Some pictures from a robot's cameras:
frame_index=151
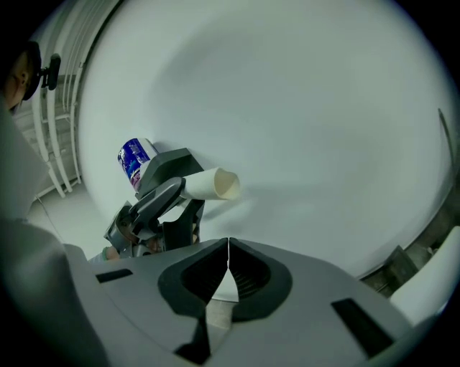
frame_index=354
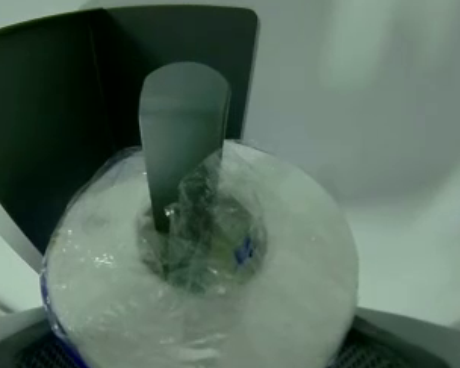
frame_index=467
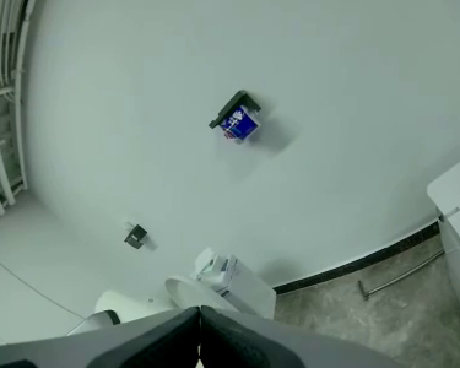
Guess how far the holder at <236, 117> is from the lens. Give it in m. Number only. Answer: 0.628
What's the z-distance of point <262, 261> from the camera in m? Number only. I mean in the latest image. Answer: 1.070
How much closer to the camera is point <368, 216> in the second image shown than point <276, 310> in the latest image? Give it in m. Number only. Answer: 0.881
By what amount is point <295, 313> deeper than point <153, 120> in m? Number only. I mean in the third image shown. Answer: 0.136
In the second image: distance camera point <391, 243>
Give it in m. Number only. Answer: 0.194
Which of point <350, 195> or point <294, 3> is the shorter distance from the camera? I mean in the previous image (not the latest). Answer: point <294, 3>
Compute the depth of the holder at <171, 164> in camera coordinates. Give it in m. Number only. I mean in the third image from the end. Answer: 0.204
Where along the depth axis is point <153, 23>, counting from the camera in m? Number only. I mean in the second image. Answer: 0.095
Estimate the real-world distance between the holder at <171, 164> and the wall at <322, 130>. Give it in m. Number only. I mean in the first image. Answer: 0.298
